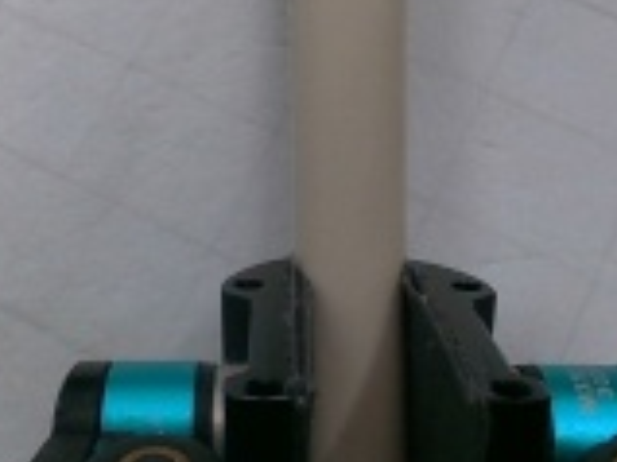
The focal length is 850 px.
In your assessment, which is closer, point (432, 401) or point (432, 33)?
point (432, 401)

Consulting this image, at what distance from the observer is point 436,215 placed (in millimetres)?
119

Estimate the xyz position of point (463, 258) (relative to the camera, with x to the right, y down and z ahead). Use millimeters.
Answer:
(21, 4, 117)

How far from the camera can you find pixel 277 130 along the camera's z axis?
0.401 feet

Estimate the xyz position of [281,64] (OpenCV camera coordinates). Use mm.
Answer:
(-4, -24, 126)

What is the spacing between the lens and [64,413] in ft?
0.26

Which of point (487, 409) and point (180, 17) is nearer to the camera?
point (487, 409)

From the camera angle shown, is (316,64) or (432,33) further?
(432,33)

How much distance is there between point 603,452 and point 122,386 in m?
0.04

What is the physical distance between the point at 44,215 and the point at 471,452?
7.2 cm

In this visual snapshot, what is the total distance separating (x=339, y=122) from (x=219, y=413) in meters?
0.04

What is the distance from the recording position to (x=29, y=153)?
0.394 ft

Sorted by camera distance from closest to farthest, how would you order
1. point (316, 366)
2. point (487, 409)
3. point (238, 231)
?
point (487, 409) → point (316, 366) → point (238, 231)

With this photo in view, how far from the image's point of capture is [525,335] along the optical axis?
0.375 feet

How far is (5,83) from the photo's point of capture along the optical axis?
124mm

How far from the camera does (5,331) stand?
0.11m

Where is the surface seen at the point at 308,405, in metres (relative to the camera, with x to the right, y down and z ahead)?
(0.000, 0.016, 0.076)

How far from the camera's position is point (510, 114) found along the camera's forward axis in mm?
125

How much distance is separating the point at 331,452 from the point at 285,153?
0.05 meters

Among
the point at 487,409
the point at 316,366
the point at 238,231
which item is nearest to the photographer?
the point at 487,409

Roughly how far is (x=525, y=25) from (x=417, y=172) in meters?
0.03

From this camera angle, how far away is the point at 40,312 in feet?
0.37
